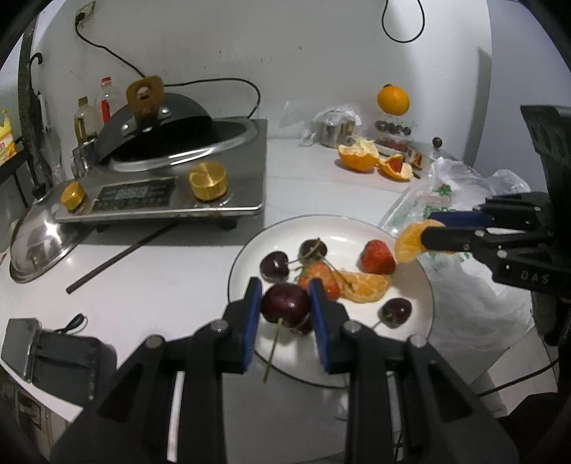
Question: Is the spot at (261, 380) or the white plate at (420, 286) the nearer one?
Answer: spot at (261, 380)

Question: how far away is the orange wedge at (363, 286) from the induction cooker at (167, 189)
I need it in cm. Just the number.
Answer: 22.5

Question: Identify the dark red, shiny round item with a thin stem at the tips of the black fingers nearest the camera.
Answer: A cherry

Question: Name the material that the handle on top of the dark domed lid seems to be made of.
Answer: Wood

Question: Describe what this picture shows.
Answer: A black gripper reaches over a white plate of cherries, strawberry and orange pieces on a white table, with a steel cooking appliance and a lid behind it and another robot arm holding a piece of orange on the right.

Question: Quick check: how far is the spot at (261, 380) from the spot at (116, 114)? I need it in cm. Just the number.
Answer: 49.3

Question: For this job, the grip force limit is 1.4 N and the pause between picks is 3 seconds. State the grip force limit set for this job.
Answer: 1.4 N

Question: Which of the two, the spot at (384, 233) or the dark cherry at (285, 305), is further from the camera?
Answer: spot at (384, 233)

